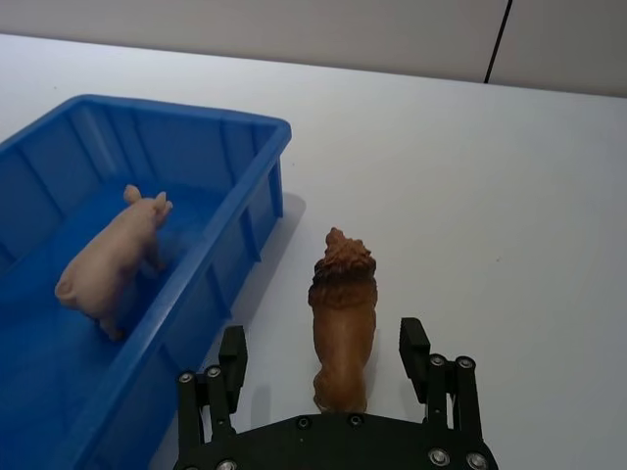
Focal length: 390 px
The camera is separated from the pale pink pig doll at (113, 259) by 209 mm.
Measured from the camera, the closer of the reddish-brown lion doll at (343, 308) and the blue box at (245, 215) is the reddish-brown lion doll.
Between point (89, 352) and point (442, 26), the object deeper in the scene is point (442, 26).
Of the two, point (264, 23) and point (186, 418), the one nearest the camera is point (186, 418).
